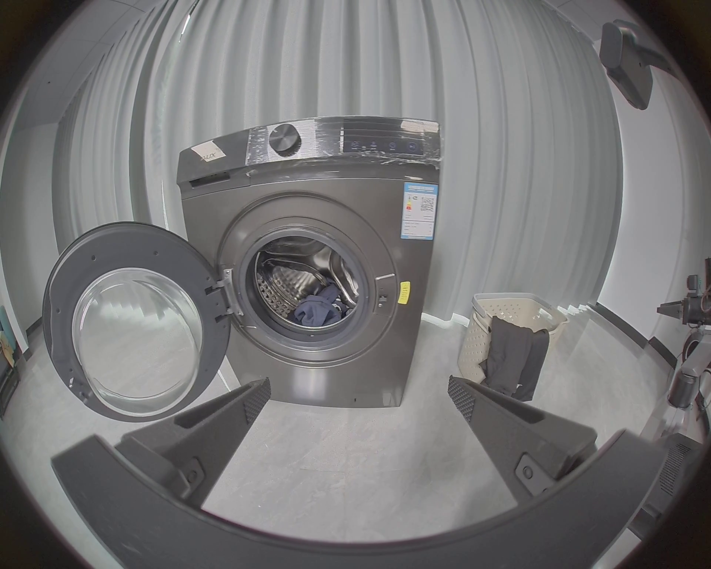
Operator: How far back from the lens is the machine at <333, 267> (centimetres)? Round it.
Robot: 70 cm
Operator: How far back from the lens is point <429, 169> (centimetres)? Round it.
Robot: 31 cm
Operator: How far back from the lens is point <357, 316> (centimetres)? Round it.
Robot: 46 cm
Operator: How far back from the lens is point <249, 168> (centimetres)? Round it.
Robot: 31 cm
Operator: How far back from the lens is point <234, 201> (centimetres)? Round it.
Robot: 35 cm
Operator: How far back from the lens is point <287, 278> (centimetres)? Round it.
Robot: 75 cm
